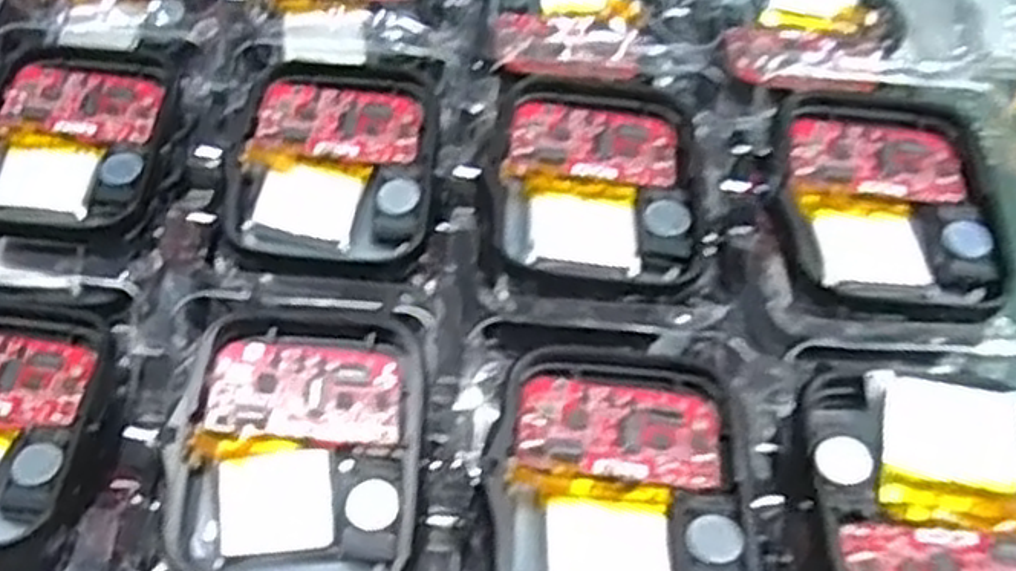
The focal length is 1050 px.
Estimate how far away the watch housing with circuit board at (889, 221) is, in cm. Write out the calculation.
Edge pixels: (773, 214), (994, 216)
Real size ≈ 3.9 cm
Size in pixels = √((994 − 773)² + (216 − 214)²) = 221 px
Distance from the camera = focal length × real size / size in pixels = 1050 × 3.9 / 221 = 18.5 cm
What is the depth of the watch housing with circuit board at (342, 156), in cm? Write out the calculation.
Edge pixels: (231, 191), (430, 191)
Real size ≈ 3.7 cm
Size in pixels = 430 − 231 = 199 px
Distance from the camera = focal length × real size / size in pixels = 1050 × 3.7 / 199 = 19.5 cm
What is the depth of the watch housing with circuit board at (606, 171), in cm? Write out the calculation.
Edge pixels: (485, 187), (695, 187)
Real size ≈ 3.8 cm
Size in pixels = 695 − 485 = 210 px
Distance from the camera = focal length × real size / size in pixels = 1050 × 3.8 / 210 = 19.0 cm
